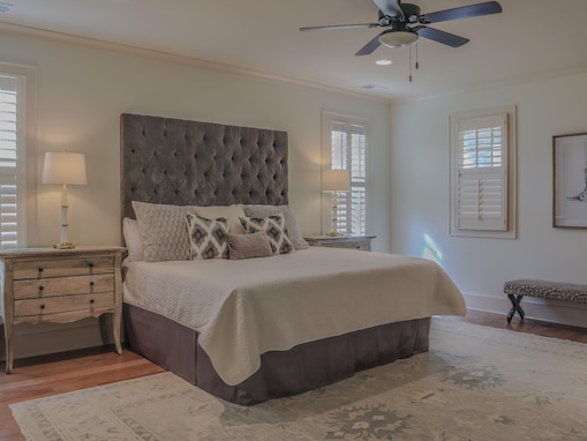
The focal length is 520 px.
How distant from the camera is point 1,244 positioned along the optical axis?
3.88 metres

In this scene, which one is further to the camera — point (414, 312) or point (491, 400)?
point (414, 312)

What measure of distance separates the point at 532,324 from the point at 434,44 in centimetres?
289

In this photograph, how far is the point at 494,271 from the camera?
5.80m

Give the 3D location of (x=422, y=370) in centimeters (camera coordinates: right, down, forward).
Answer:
(90, 104, 358)

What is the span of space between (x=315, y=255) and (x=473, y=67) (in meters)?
2.51

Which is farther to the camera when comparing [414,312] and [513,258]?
[513,258]

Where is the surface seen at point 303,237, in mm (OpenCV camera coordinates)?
(113, 183, 5648)

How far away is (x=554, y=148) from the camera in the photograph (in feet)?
17.3

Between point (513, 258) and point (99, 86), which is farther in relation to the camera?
point (513, 258)

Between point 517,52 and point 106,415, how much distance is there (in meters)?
4.33

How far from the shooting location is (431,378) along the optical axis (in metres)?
3.42

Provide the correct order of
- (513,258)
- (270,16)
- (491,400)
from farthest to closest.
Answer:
(513,258) → (270,16) → (491,400)

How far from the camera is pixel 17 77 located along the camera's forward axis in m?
3.94

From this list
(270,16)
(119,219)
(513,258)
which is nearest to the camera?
(270,16)

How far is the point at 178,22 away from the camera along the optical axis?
3.84 m

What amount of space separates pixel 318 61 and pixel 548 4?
2068 mm

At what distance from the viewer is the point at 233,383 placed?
274 centimetres

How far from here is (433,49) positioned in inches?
176

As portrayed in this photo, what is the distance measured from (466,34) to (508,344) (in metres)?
2.55

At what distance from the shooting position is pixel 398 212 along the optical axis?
679 centimetres

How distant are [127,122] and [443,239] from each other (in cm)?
390

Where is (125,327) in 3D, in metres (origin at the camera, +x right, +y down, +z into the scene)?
(-1.40, 0.89, 4.28)
